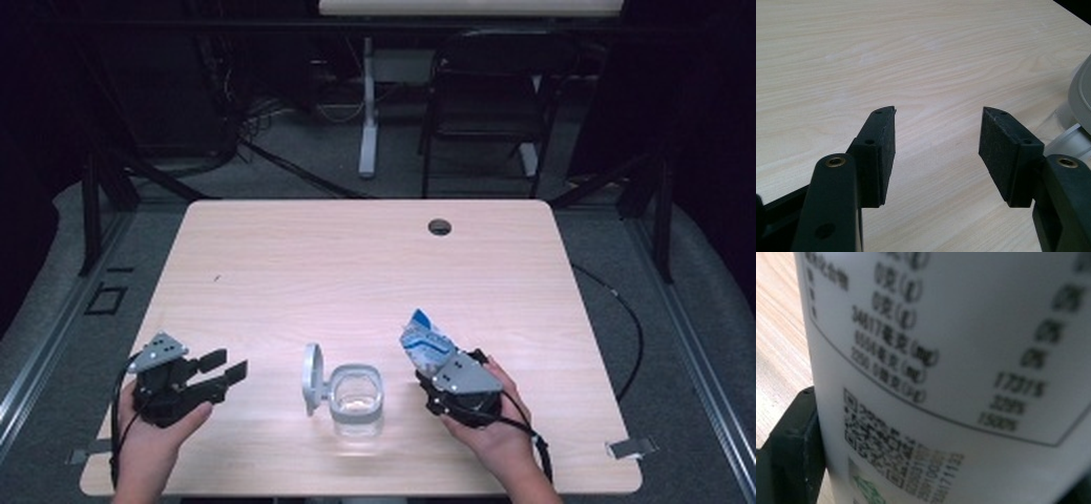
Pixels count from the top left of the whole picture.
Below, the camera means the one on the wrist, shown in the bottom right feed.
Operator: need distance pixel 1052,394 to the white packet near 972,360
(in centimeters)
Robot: 1.2 centimeters
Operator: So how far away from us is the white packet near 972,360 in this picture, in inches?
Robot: 1.7 inches
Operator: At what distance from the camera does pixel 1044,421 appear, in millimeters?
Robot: 47 millimeters
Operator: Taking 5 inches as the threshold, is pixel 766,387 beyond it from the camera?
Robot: yes
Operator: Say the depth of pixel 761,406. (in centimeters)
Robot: 16.4 centimeters
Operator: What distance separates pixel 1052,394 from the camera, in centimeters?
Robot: 4.4 centimeters
